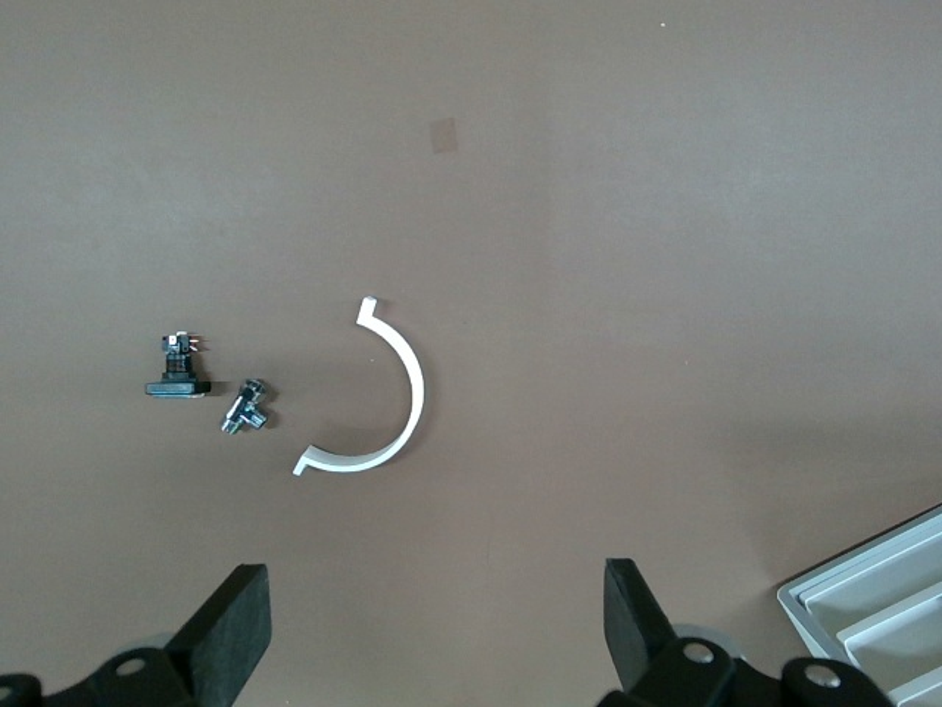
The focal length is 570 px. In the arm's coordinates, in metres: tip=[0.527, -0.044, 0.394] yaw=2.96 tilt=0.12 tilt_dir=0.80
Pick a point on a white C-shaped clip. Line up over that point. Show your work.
White C-shaped clip: at (315, 457)
Spot straight below the gripper: (492, 346)
Error right in the image: about -0.180 m
Error up in the image: about -0.108 m
Image right, in the arm's axes = (cos(yaw), sin(yaw)) = (cos(2.96), sin(2.96)) = (-0.984, 0.181)
Image up, in the arm's axes = (-sin(yaw), cos(yaw)) = (-0.181, -0.984)
Move = error right * image right + error up * image up = -0.180 * (-0.984, 0.181) + (-0.108) * (-0.181, -0.984) = (0.197, 0.074) m
Target = tip + move = (0.527, -0.044) + (0.197, 0.074) = (0.724, 0.030) m
Length of the move = sqrt(0.197^2 + 0.074^2) = 0.210 m
Lined up before moving (within 0.02 m)? 0.210 >= 0.02, so no
